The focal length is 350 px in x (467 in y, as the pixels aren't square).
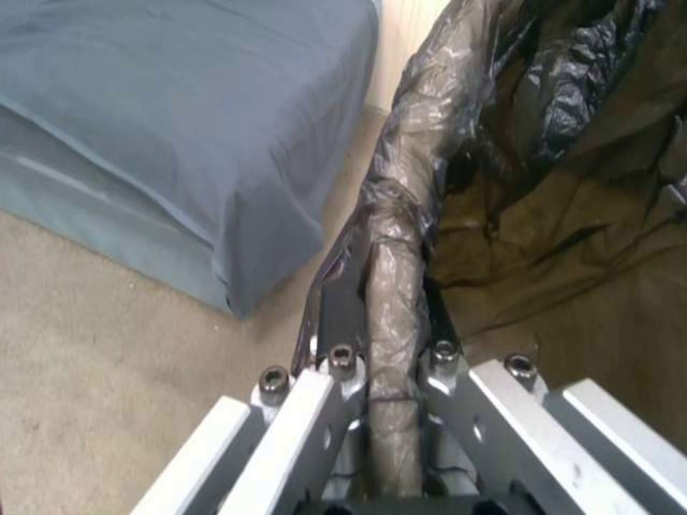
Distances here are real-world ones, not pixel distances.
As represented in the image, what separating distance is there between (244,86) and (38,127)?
11.24 inches

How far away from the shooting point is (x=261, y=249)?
0.505m

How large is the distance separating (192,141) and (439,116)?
40.0 centimetres

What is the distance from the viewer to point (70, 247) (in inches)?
28.53

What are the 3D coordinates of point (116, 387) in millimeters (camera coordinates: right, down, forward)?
(-383, 159, 589)

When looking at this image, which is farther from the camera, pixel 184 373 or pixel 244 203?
pixel 184 373

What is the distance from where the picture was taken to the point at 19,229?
28.49 inches

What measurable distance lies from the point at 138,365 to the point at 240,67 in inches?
16.84

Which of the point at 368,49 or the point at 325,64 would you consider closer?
the point at 325,64

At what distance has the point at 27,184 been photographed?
623mm

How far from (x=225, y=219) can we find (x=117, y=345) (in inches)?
13.98

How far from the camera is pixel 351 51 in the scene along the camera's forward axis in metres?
0.749

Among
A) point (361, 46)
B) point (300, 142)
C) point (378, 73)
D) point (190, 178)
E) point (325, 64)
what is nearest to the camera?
point (190, 178)

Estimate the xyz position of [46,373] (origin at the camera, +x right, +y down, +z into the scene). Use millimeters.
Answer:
(-498, 140, 583)

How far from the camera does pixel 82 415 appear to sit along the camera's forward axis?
556 millimetres

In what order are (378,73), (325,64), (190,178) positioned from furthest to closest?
(378,73) > (325,64) > (190,178)

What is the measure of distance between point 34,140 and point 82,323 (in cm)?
25.9

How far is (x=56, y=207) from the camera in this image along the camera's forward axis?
0.647 m

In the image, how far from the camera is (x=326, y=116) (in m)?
0.645

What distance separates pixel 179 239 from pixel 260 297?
16.1cm

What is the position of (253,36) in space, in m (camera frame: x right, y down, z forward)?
(-0.172, -0.324, 0.672)

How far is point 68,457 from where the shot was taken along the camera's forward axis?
521mm
